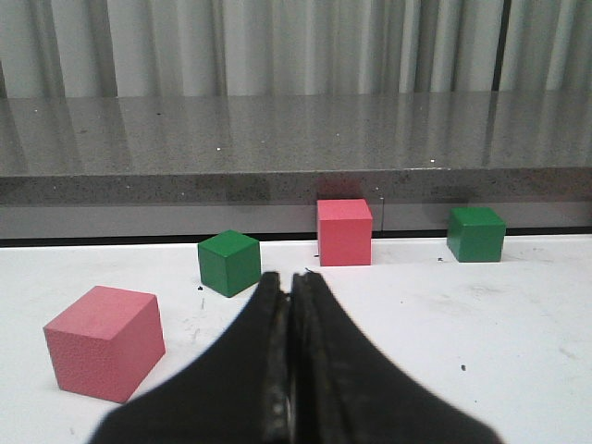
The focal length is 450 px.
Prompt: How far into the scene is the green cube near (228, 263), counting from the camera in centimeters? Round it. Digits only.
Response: 46

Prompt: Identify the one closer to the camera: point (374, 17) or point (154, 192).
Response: point (154, 192)

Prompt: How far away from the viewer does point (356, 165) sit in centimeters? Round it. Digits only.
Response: 58

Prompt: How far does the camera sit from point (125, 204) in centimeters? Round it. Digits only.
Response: 58

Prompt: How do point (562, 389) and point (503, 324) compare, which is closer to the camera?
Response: point (562, 389)

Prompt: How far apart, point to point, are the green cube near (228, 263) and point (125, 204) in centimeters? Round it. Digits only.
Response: 20

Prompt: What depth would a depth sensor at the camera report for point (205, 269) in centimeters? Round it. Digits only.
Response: 48

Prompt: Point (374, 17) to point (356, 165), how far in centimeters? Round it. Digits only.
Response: 65

